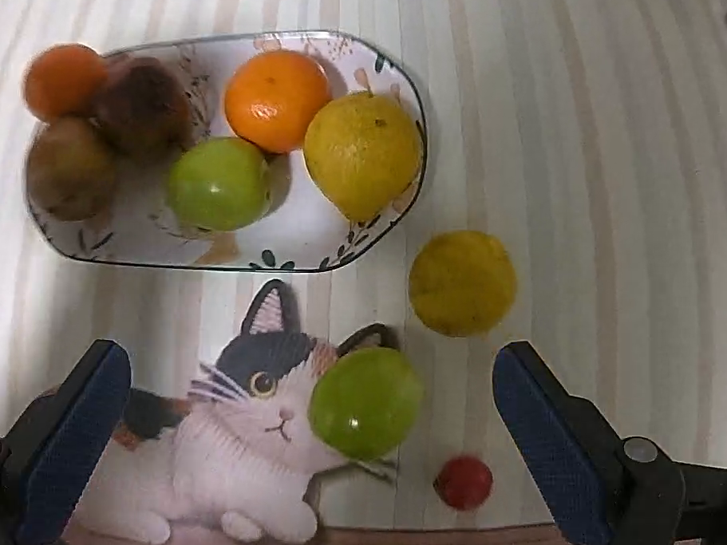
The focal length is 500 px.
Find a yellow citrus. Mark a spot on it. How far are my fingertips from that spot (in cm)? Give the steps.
Where the fingertips would meet: pixel (314, 348), depth ≈ 12.9 cm
Yellow citrus: pixel (364, 153), depth ≈ 24.1 cm
Forward = object depth − fingertip depth = 24.1 − 12.9 = 11.2 cm
Right of the fingertips ≈ 2.5 cm
Down from the fingertips ≈ -6.5 cm
Total distance = √(forward² + right² + down²) = √(11.2² + 2.5² + (-6.5)²) = 13.2 cm
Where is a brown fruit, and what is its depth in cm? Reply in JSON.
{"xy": [71, 168], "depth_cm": 26.7}
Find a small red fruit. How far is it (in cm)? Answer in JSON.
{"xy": [466, 479], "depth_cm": 23.0}
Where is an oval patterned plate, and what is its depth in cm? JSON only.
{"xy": [120, 255], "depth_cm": 29.3}
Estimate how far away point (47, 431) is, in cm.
7.4
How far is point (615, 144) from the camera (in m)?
0.289
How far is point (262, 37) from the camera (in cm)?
31.8
